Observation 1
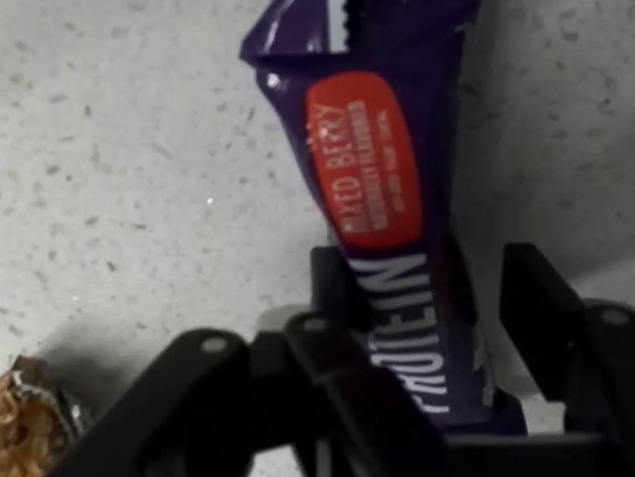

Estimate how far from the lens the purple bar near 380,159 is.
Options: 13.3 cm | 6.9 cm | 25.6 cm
13.3 cm
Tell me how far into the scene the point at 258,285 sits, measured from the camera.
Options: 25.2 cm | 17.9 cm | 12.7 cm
17.9 cm
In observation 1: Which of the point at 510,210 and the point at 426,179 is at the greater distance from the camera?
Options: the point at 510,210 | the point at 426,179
the point at 510,210
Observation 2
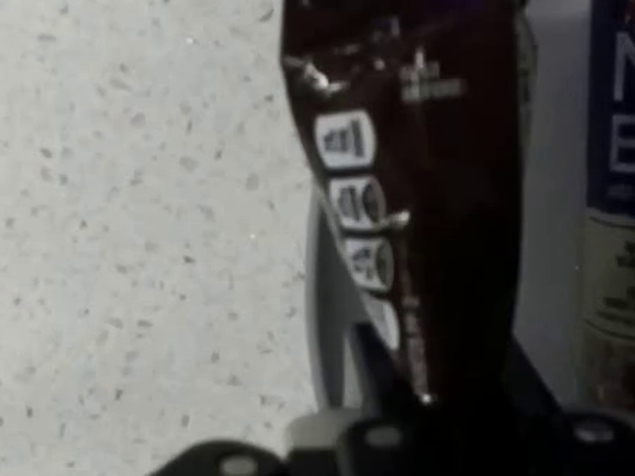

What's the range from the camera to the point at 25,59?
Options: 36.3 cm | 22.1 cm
22.1 cm
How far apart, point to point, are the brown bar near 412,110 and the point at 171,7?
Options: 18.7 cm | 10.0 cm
10.0 cm
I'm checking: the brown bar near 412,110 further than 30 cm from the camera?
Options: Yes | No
No
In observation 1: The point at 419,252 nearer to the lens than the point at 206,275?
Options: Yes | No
Yes
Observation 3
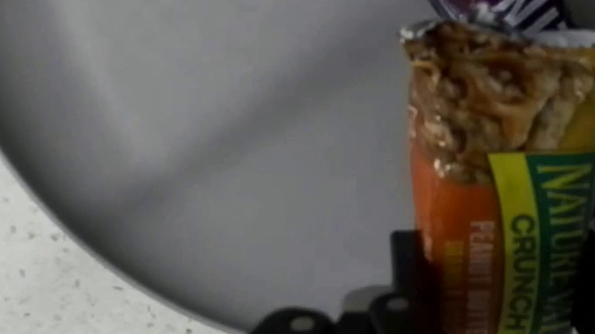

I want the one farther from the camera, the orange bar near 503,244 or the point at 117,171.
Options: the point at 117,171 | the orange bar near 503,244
the point at 117,171
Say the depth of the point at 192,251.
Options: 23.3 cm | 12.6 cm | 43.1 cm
23.3 cm
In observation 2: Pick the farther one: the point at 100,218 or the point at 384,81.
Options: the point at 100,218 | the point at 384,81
the point at 100,218
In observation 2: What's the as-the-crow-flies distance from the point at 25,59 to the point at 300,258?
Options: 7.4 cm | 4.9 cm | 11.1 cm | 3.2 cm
7.4 cm
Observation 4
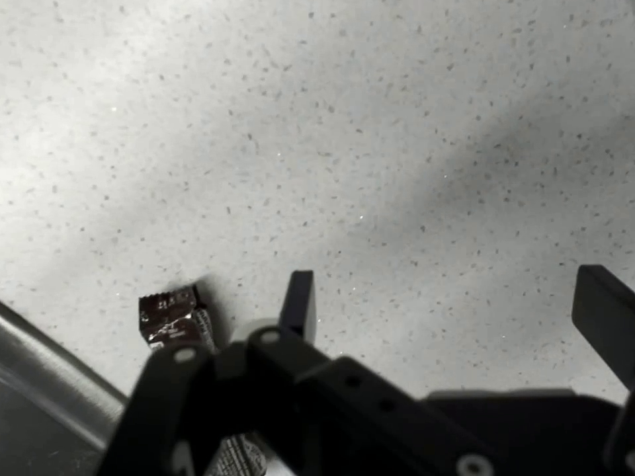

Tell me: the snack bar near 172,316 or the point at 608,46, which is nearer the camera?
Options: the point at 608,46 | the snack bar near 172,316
the point at 608,46
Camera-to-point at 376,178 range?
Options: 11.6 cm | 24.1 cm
24.1 cm
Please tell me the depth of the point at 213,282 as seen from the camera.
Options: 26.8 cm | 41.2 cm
26.8 cm
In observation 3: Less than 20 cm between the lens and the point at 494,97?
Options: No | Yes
Yes
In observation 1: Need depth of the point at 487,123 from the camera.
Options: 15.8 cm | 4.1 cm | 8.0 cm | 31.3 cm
15.8 cm
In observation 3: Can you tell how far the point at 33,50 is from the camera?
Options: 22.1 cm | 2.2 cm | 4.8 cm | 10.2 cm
22.1 cm
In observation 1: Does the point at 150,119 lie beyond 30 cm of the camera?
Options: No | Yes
No
